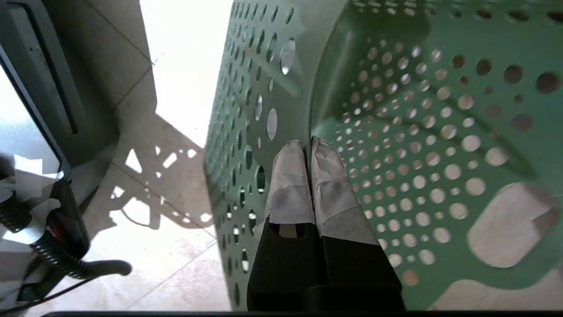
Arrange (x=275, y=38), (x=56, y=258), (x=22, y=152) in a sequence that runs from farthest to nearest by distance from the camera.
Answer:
(x=56, y=258), (x=22, y=152), (x=275, y=38)

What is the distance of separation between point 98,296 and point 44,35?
66.3 cm

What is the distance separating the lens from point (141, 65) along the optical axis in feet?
1.56

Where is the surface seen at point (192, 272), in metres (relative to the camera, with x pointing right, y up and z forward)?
(-0.209, -0.275, 0.685)

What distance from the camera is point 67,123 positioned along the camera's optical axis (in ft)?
1.01

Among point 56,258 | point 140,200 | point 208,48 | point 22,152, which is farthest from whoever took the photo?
point 140,200

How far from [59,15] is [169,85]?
0.603ft

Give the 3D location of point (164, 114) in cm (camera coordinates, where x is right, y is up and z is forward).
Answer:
(-20.6, 7.7, 51.4)

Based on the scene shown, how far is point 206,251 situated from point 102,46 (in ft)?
1.50

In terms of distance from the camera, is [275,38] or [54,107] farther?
[54,107]

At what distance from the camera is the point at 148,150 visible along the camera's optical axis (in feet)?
1.78

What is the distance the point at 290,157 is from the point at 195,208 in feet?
1.74

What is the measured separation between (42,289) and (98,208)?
0.22 metres

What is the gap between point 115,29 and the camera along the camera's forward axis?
45.0cm

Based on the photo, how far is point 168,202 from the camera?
597 millimetres

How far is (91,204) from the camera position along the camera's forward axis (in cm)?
58.8

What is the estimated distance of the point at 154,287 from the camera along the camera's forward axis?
2.295ft

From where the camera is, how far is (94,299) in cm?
70.5

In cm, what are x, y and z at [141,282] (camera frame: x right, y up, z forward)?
(-33.3, -30.3, 69.1)

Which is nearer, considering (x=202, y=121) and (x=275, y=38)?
(x=275, y=38)

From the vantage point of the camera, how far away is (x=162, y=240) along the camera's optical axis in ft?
2.10

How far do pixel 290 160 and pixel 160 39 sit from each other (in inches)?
17.08

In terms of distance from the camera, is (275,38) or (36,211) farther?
(36,211)
